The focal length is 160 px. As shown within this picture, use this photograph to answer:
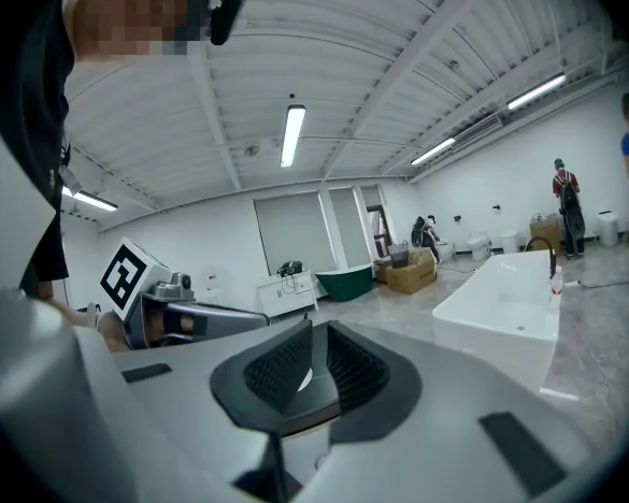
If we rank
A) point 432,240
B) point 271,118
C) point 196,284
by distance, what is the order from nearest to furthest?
point 271,118
point 196,284
point 432,240

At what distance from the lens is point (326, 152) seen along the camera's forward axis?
276.4 centimetres

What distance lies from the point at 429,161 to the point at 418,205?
138.7 centimetres

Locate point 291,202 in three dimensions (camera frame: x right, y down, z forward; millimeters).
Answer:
(-519, -1114, 3593)

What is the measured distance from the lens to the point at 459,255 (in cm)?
348.0

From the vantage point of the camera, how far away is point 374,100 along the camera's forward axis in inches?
57.64

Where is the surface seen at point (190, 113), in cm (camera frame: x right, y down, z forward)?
(-135.7, -146.4, 116.8)

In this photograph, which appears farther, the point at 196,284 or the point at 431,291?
the point at 196,284

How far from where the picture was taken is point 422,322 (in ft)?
5.27

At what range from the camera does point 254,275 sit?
3.23m

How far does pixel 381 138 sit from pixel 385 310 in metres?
3.02

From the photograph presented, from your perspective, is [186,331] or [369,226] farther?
[369,226]

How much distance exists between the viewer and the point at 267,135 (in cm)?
197.1

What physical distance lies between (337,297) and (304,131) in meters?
2.95

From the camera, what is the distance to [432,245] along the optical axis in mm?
3378

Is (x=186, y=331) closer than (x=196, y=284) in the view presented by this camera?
Yes

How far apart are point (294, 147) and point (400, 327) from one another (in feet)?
8.69

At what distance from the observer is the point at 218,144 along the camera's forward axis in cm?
163.9

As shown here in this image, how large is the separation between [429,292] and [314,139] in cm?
296.5

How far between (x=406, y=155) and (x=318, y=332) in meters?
3.93

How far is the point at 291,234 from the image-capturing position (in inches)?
139.73

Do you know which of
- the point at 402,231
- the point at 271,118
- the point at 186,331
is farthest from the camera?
the point at 402,231

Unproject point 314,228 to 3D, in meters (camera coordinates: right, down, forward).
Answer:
(0.000, -0.533, 3.710)
